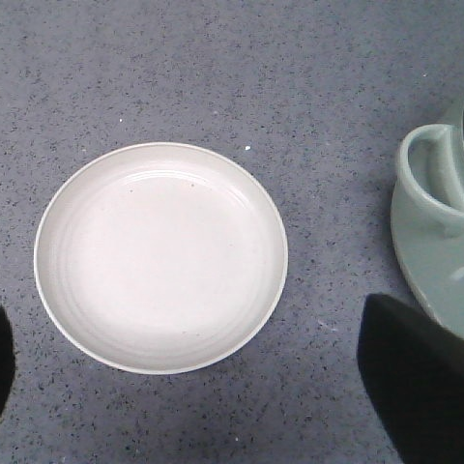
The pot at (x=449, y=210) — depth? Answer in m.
The distance from the camera to the pot at (x=449, y=210) is 0.282 metres.
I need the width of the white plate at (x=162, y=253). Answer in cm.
The real width of the white plate at (x=162, y=253) is roughly 19.1 centimetres.
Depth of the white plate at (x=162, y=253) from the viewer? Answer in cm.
Seen from the camera, the white plate at (x=162, y=253) lies at a depth of 38.8 centimetres.
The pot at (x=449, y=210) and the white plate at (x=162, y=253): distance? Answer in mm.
Going straight from the pot at (x=449, y=210) to the white plate at (x=162, y=253) covers 204 millimetres.
